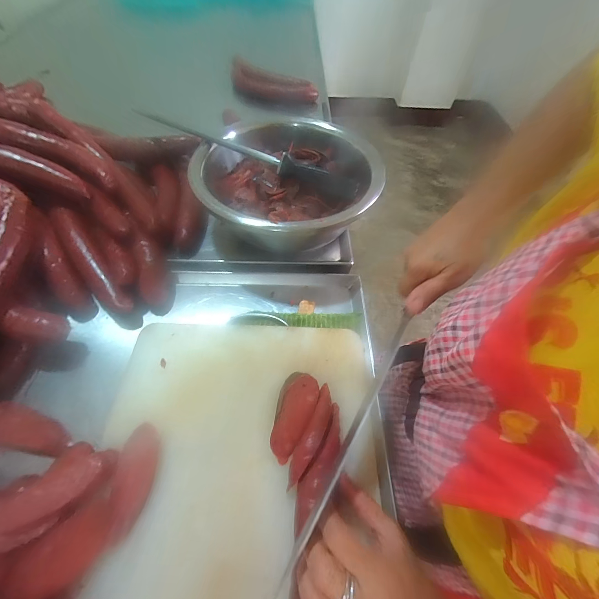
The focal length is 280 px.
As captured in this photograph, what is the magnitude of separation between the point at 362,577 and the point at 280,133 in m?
0.62

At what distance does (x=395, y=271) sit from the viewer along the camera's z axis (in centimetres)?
161.3

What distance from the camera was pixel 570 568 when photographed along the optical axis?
0.12m

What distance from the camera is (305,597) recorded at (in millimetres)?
198

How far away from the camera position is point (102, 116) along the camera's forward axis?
87.9 cm

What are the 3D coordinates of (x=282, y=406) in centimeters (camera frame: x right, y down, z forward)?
(-1.8, 11.6, 30.3)

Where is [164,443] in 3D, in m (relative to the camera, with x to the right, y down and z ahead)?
(-0.144, 0.153, 0.298)

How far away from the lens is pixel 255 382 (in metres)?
0.34

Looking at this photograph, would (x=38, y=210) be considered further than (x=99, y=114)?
No

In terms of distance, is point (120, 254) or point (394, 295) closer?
point (120, 254)

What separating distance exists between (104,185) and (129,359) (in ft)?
0.90

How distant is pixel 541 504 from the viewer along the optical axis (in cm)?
13.7

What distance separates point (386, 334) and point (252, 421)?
46.99 inches

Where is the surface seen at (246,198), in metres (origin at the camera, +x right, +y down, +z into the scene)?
(-0.081, -0.154, 0.429)

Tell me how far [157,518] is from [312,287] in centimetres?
33.1

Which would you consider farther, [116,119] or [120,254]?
[116,119]

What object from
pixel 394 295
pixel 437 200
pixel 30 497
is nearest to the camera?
pixel 30 497

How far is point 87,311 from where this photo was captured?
39.6cm

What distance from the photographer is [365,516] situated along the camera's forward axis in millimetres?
242

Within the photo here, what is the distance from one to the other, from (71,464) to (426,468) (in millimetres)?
331

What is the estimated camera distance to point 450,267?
0.28 metres

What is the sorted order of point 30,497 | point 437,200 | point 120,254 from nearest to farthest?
point 30,497 → point 120,254 → point 437,200

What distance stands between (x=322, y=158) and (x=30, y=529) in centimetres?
54.6
